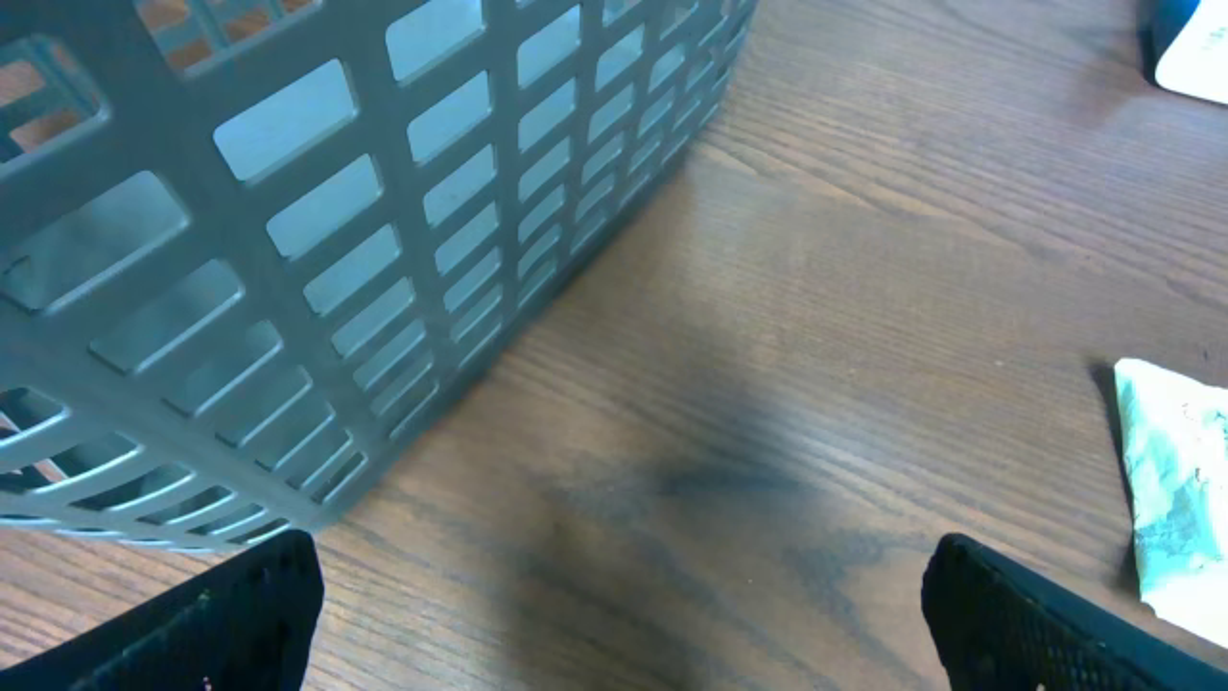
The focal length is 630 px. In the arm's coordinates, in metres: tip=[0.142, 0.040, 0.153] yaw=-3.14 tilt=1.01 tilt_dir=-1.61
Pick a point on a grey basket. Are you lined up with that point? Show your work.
Grey basket: pixel (188, 118)
Spot straight below the gripper: (586, 661)
Error right in the image ≈ -0.067 m
Error up in the image ≈ 0.056 m
Image right, in the arm's axes = (cos(yaw), sin(yaw)) = (cos(-3.14), sin(-3.14)) = (-1.000, -0.002)
Image up, in the arm's axes = (-sin(yaw), cos(yaw)) = (0.002, -1.000)
Move = error right × image right + error up × image up = -0.067 × (-1.000, -0.002) + 0.056 × (0.002, -1.000) = (0.067, -0.056) m
Target = tip + move = (0.142, 0.040) + (0.067, -0.056) = (0.209, -0.016) m
Length of the move = √(0.067² + (-0.056)²) = 0.087 m
Lined up (within 0.02 m)? 0.087 ≥ 0.02, so no
